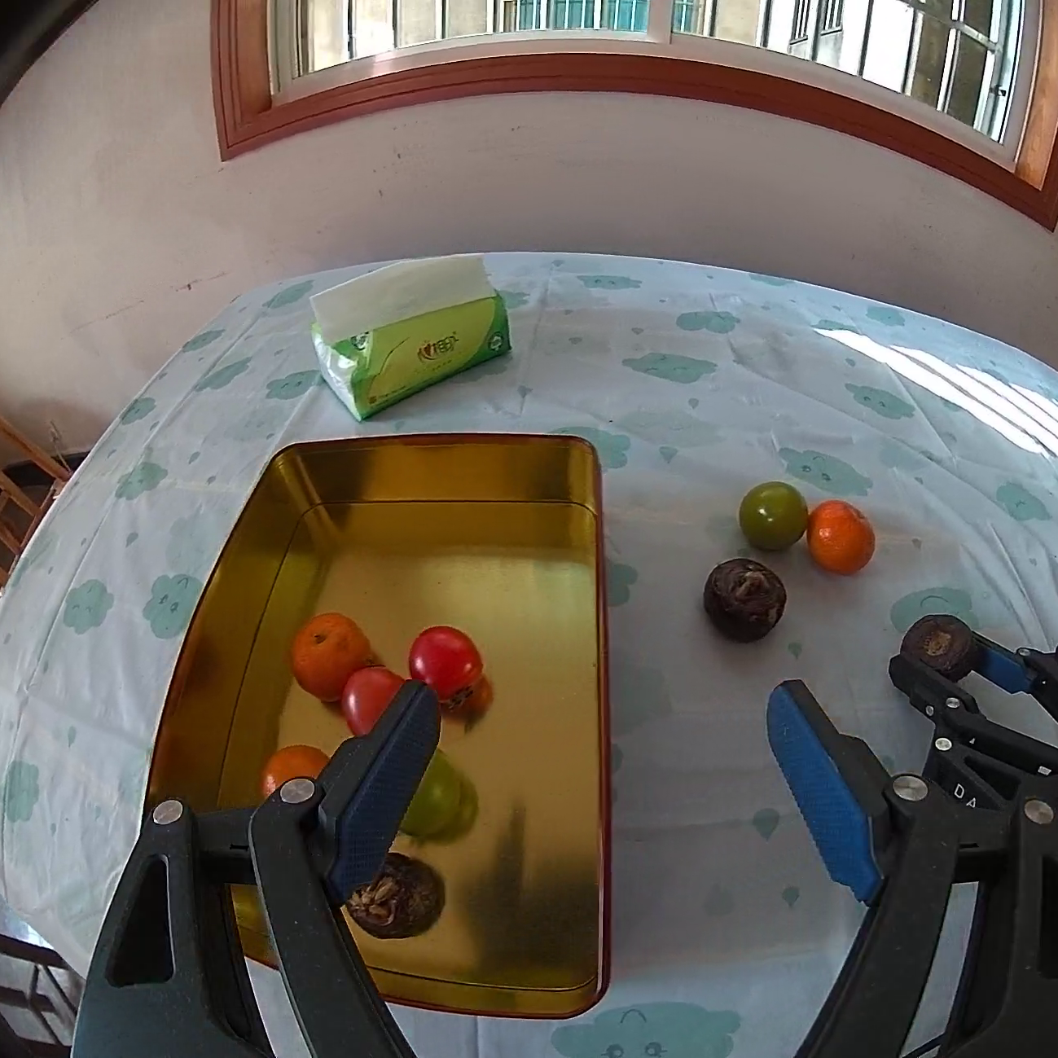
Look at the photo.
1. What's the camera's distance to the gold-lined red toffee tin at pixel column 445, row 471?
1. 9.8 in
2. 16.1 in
1
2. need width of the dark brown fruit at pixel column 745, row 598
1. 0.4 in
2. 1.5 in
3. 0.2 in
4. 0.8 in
2
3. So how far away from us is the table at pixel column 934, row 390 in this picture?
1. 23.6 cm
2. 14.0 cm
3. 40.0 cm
3
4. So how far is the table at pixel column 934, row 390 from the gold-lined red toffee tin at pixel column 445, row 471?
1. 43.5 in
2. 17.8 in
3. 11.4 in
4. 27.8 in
2
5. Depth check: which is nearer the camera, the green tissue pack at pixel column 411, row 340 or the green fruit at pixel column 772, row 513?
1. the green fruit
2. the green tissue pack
1
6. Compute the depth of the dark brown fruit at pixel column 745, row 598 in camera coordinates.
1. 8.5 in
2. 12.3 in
1
